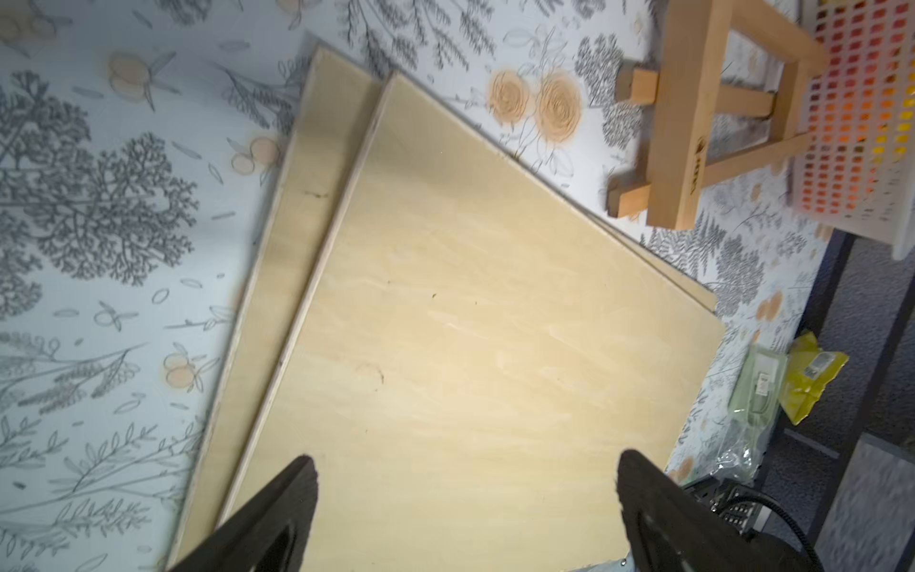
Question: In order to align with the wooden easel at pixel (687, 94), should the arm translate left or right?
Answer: I'd say right.

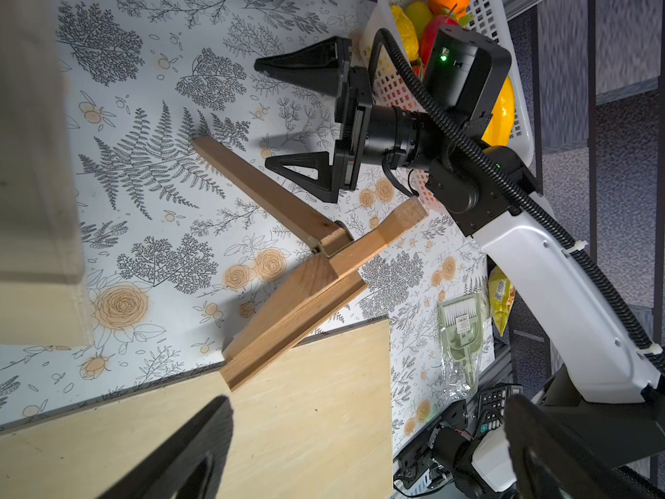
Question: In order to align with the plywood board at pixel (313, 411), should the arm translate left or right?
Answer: I'd say left.

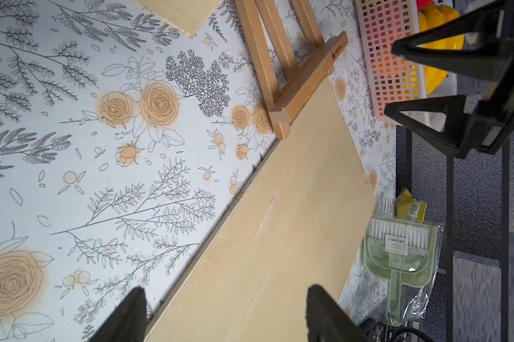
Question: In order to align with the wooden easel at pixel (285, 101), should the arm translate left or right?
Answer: I'd say right.

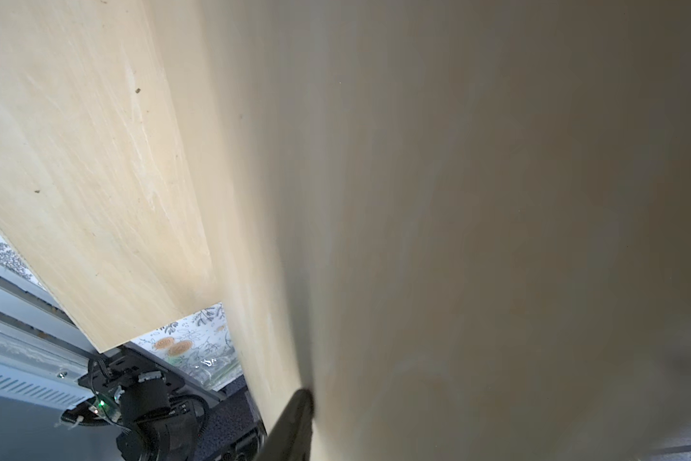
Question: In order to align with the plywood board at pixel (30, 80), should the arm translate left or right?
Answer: I'd say left.

